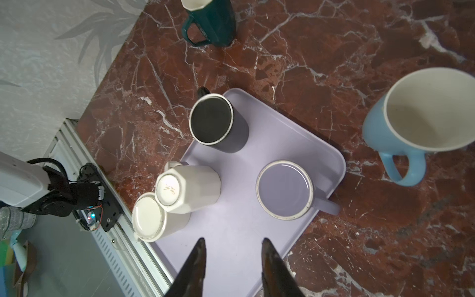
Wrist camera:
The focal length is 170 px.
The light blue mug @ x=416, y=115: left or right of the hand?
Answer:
right
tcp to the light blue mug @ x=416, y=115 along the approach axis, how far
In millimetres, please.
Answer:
approx. 165 millimetres
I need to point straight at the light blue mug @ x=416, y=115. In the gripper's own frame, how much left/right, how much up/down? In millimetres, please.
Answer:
right: 254 millimetres, then up: 24 millimetres
